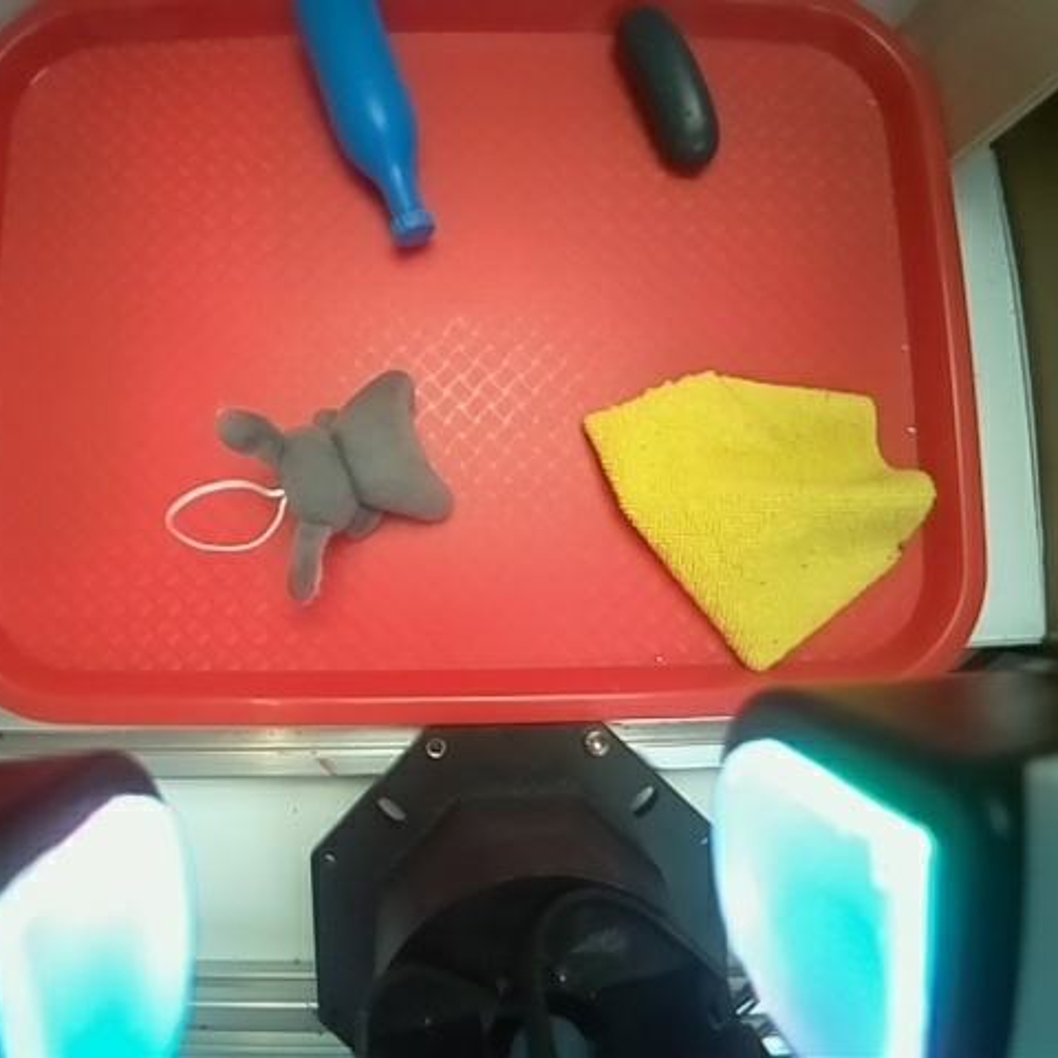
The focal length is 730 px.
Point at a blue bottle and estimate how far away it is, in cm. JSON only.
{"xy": [366, 133], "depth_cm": 26.7}
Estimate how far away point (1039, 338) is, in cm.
29.4
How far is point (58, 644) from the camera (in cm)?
27.6
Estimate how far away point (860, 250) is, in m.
0.29
